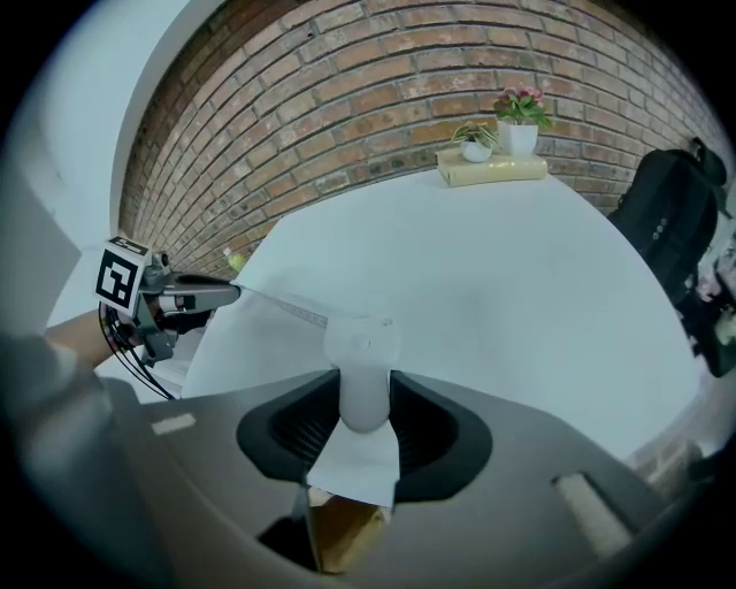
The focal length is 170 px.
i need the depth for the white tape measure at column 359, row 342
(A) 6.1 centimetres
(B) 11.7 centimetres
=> B
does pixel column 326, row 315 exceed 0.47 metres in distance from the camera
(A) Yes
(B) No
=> B
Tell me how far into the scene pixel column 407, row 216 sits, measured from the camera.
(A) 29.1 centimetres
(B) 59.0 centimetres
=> A
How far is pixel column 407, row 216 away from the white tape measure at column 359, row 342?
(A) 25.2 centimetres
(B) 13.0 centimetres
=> A
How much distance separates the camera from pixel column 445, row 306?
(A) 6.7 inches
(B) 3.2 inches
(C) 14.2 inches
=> A
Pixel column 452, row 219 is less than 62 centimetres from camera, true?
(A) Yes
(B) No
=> A
